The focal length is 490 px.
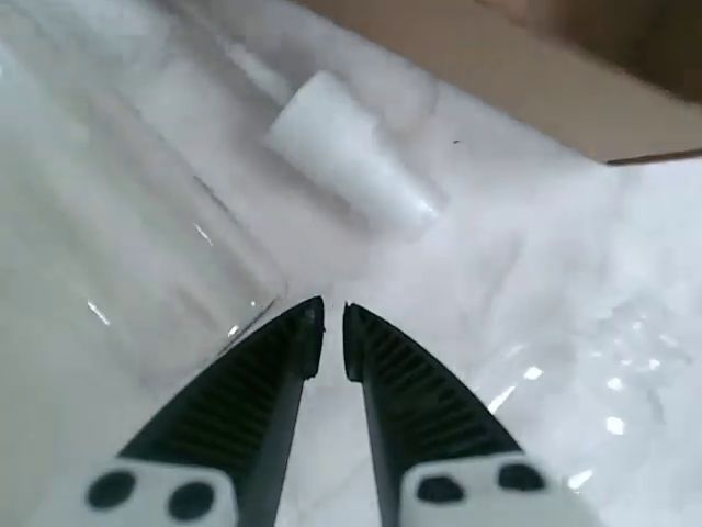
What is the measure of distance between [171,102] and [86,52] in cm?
2.6

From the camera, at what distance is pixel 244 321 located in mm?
140

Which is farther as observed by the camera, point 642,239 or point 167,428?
point 642,239

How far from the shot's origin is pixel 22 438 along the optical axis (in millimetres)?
141

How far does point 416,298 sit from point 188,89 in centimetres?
8.4

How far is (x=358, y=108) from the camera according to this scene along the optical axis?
0.428 ft

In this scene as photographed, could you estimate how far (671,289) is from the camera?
0.139 meters

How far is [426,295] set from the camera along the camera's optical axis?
13.9cm

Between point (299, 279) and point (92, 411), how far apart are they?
7.0 cm

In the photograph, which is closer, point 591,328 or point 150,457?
point 150,457

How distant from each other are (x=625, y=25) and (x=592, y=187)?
0.141ft

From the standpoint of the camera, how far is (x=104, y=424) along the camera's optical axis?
142 millimetres

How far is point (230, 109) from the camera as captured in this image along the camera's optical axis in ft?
0.436

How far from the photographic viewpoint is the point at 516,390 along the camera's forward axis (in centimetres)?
14.1

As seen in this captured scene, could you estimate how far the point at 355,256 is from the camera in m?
0.138

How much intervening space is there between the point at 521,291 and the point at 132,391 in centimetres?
11.4

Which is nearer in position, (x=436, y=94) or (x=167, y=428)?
(x=167, y=428)

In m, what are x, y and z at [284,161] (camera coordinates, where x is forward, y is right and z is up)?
(0.135, -0.021, 0.028)

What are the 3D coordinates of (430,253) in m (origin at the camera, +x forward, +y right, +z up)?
(0.138, 0.019, 0.003)

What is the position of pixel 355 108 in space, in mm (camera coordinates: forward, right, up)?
(130, -1, 41)

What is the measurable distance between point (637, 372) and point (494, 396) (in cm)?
4.1
